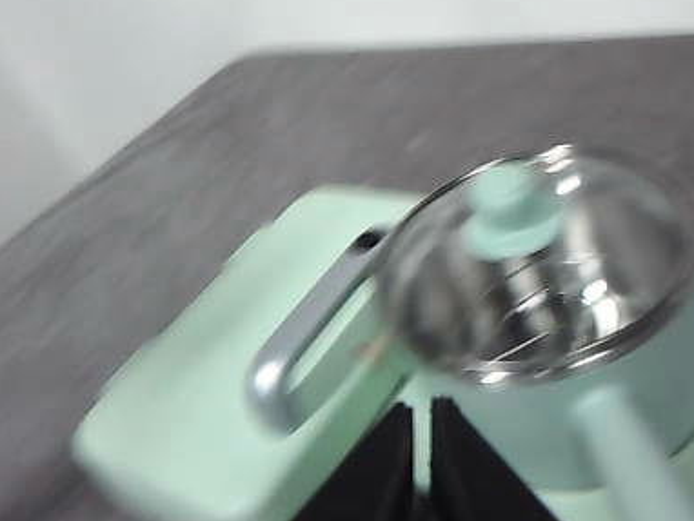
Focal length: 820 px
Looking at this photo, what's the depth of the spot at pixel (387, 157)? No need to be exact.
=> roughly 0.79 m
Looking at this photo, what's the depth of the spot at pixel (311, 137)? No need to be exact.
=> roughly 0.88 m
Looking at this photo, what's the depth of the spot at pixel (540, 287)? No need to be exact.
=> roughly 0.40 m
